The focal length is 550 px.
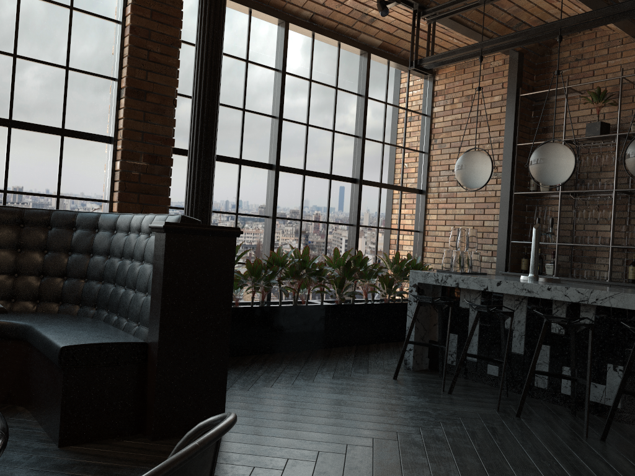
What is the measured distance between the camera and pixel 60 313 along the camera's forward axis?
12.2 ft

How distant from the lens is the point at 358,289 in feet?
22.2

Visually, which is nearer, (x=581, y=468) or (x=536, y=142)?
(x=581, y=468)

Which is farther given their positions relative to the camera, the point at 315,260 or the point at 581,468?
the point at 315,260

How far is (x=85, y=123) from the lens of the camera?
4.69 metres

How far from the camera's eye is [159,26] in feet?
15.9

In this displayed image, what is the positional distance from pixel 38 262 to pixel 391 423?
103 inches

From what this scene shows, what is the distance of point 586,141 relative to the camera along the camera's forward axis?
604 cm

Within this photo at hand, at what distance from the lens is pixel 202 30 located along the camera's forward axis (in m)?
3.95

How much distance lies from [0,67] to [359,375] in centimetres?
379

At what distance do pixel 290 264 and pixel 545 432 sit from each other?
2.81 meters

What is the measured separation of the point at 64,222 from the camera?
3.87 m

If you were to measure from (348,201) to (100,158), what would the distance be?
2919 mm

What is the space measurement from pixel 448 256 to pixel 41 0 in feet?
13.3

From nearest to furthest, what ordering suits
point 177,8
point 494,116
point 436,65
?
point 177,8 < point 436,65 < point 494,116

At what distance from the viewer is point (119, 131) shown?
15.6 ft

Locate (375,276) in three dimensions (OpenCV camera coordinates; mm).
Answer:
(685, 451, 6499)

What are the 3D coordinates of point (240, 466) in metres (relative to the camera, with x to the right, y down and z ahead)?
(-0.37, 1.10, 2.64)

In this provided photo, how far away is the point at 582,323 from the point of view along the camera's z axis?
3.66 meters

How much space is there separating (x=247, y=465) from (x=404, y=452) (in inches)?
34.2

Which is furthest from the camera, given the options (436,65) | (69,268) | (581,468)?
(436,65)

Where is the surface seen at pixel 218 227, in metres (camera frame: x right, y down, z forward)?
(-0.55, -0.06, 3.06)

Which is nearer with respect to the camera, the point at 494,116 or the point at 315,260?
the point at 315,260
